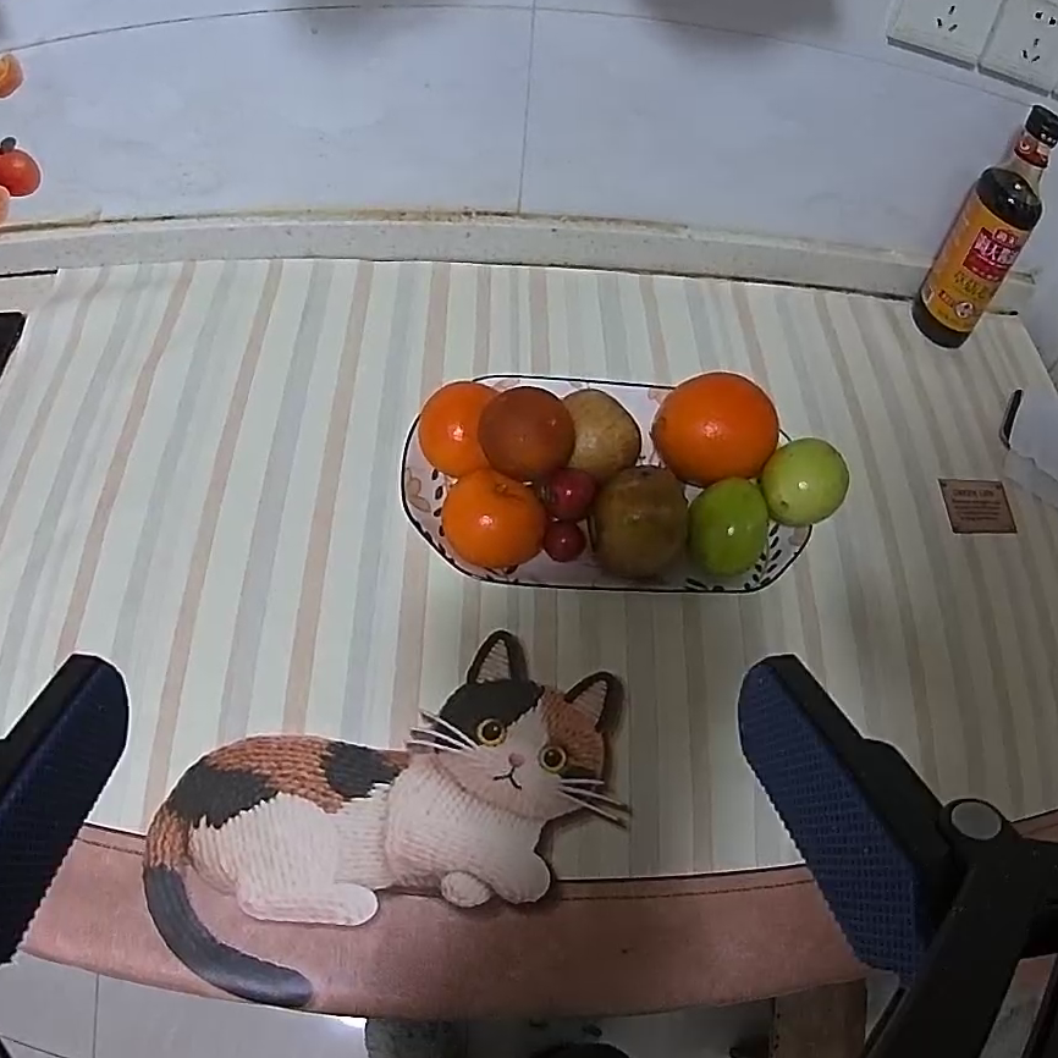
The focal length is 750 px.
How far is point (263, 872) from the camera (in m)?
0.359
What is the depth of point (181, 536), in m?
0.480
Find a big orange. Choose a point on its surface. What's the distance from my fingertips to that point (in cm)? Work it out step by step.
Where the fingertips would meet: pixel (427, 636), depth ~ 13.1 cm
Big orange: pixel (712, 430), depth ~ 43.6 cm
Ahead = object depth - fingertip depth = 43.6 - 13.1 = 30.5 cm
Right of the fingertips ~ 17.4 cm
Down from the fingertips ~ -4.1 cm
Distance = sqrt(ahead**2 + right**2 + down**2) = sqrt(30.5**2 + 17.4**2 + (-4.1)**2) = 35.4 cm
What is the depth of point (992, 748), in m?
0.371
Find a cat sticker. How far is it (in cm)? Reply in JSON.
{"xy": [298, 827], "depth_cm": 37.4}
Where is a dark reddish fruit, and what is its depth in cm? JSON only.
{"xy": [562, 546], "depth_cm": 44.5}
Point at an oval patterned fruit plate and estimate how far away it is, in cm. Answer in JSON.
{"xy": [420, 485], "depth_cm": 47.7}
